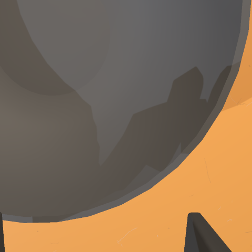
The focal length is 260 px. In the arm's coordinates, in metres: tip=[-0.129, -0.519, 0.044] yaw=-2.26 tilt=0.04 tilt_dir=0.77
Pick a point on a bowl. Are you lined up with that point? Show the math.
Bowl: at (51, 98)
Where the gripper would land: (99, 171)
Error right in the image ≈ -0.029 m
Error up in the image ≈ 0.046 m
Image right, in the arm's axes = (cos(yaw), sin(yaw)) = (cos(-2.26), sin(-2.26)) = (-0.636, -0.772)
Image up, in the arm's axes = (-sin(yaw), cos(yaw)) = (0.772, -0.636)
Move = error right × image right + error up × image up = -0.029 × (-0.636, -0.772) + 0.046 × (0.772, -0.636) = (0.054, -0.007) m
Target = tip + move = (-0.129, -0.519) + (0.054, -0.007) = (-0.075, -0.526) m
Length of the move = √(0.054² + (-0.007)²) = 0.054 m
Lined up (within 0.02 m)? 0.054 ≥ 0.02, so no
